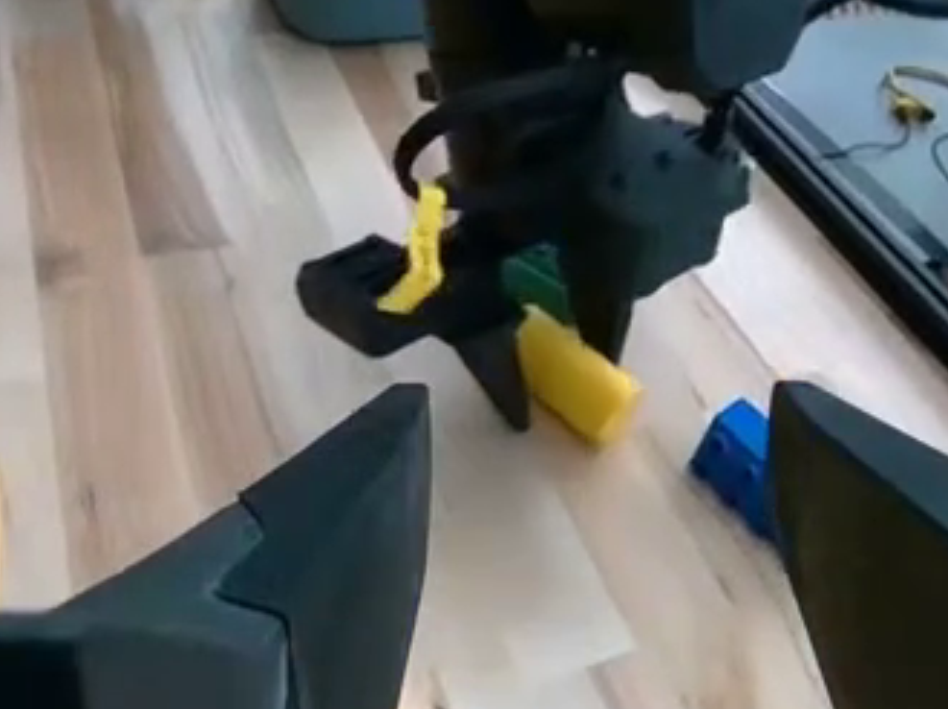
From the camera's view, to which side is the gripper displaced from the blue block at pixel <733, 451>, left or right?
left

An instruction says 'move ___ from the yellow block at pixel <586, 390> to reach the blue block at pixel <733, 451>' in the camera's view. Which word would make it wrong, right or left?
left

